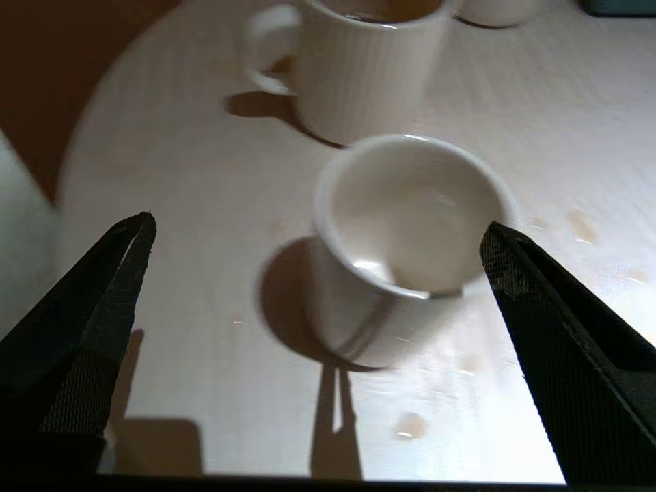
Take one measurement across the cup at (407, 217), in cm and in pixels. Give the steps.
Real span ≈ 12.7 cm
Edges: (347, 359), (440, 141)
Span in the image = √((440 − 347)² + (359 − 141)²) = 237 px
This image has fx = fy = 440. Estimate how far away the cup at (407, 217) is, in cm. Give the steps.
Distance from the camera = focal length × real span ÷ span in the image = 440 × 12.7 ÷ 237 = 23.6 cm
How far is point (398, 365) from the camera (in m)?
0.260
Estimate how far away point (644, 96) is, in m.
0.395
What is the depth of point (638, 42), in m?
0.434
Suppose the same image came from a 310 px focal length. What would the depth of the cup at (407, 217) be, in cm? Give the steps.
Distance from the camera = focal length × real span ÷ span in the image = 310 × 12.7 ÷ 237 = 16.6 cm
